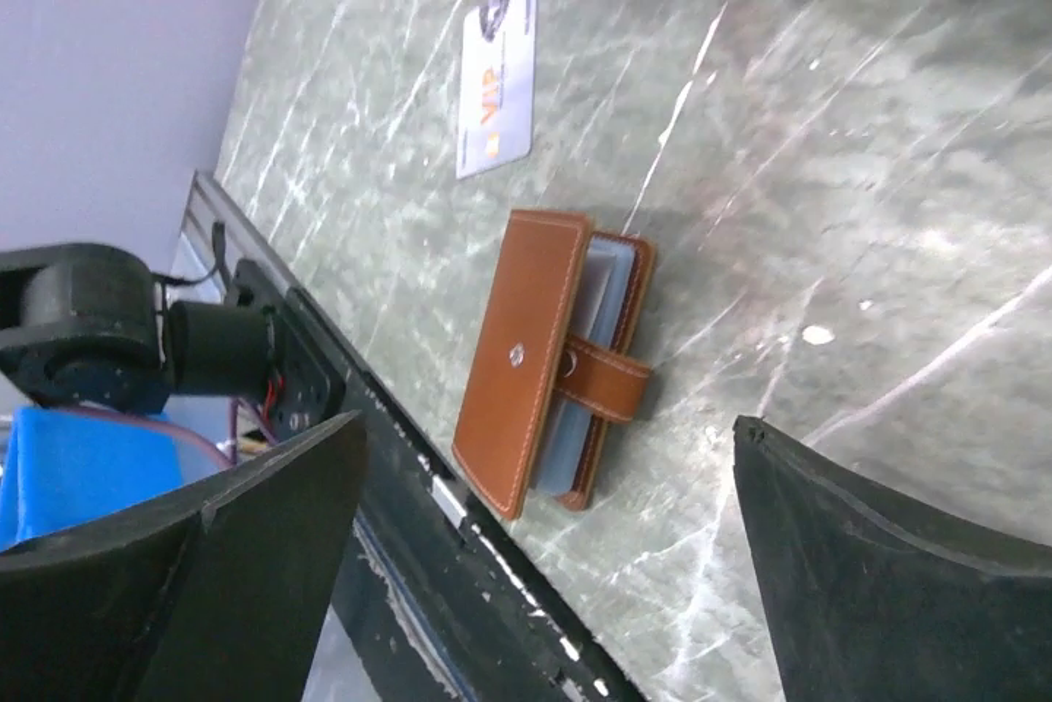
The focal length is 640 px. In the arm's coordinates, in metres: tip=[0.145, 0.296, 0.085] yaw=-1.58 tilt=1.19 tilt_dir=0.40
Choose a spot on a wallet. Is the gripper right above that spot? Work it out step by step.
Wallet: at (555, 383)
Spot straight below the gripper: (723, 432)
Gap right in the image ~ -0.047 m
Gap up in the image ~ 0.017 m
Image right, in the arm's axes = (cos(yaw), sin(yaw)) = (cos(-1.58), sin(-1.58)) = (-0.009, -1.000)
Image up, in the arm's axes = (-sin(yaw), cos(yaw)) = (1.000, -0.009)
Move = gap right * image right + gap up * image up = -0.047 * (-0.009, -1.000) + 0.017 * (1.000, -0.009) = (0.017, 0.047) m
Goal = tip + move = (0.145, 0.296) + (0.017, 0.047) = (0.162, 0.343) m
Distance to move = sqrt(0.017**2 + 0.047**2) = 0.050 m
Lined up (within 0.02 m)? 0.050 >= 0.02, so no
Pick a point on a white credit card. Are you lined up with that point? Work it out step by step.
White credit card: at (482, 88)
Spot straight below the gripper: (723, 432)
Gap right in the image ~ -0.122 m
Gap up in the image ~ 0.167 m
Image right, in the arm's axes = (cos(yaw), sin(yaw)) = (cos(-1.58), sin(-1.58)) = (-0.009, -1.000)
Image up, in the arm's axes = (-sin(yaw), cos(yaw)) = (1.000, -0.009)
Move = gap right * image right + gap up * image up = -0.122 * (-0.009, -1.000) + 0.167 * (1.000, -0.009) = (0.168, 0.120) m
Goal = tip + move = (0.145, 0.296) + (0.168, 0.120) = (0.313, 0.416) m
Distance to move = sqrt(0.168**2 + 0.120**2) = 0.206 m
Lined up (within 0.02 m)? 0.206 >= 0.02, so no
